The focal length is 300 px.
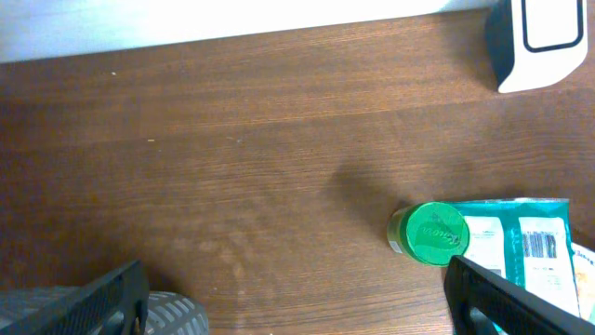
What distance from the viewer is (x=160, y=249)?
0.404 meters

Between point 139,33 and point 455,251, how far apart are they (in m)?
0.508

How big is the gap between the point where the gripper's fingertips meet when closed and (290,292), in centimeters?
31.6

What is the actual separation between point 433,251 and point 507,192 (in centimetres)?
17.6

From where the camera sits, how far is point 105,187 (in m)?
0.426

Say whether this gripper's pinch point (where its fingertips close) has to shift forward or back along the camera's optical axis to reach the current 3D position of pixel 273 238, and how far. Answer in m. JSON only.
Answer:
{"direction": "forward", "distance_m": 0.306}

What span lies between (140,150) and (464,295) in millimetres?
450

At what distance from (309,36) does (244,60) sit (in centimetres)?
10.5

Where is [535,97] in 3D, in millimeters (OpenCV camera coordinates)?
(339, -101, 428)

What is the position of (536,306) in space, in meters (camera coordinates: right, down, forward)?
(0.052, 0.030, 0.065)

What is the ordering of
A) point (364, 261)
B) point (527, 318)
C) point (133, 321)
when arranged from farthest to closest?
point (364, 261) → point (133, 321) → point (527, 318)

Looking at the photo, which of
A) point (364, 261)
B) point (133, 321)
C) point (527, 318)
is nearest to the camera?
point (527, 318)

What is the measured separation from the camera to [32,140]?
446 millimetres

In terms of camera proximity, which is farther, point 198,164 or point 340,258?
point 198,164

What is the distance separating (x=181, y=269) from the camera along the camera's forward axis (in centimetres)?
39.7

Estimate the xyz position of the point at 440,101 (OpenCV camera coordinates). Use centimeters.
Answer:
(20.4, -9.5, 43.2)

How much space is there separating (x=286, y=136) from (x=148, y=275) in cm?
26.4

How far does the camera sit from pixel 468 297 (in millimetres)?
83

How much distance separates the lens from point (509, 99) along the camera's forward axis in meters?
0.429

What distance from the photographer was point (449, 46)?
1.476ft

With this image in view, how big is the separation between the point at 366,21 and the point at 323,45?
7.9 cm

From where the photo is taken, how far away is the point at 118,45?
463 mm

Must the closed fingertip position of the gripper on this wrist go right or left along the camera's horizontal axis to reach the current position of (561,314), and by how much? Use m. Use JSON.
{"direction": "right", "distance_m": 0.057}

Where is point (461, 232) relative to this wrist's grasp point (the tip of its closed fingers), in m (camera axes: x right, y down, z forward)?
(0.170, 0.033, 0.217)

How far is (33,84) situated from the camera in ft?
1.529

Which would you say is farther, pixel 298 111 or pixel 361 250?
pixel 298 111
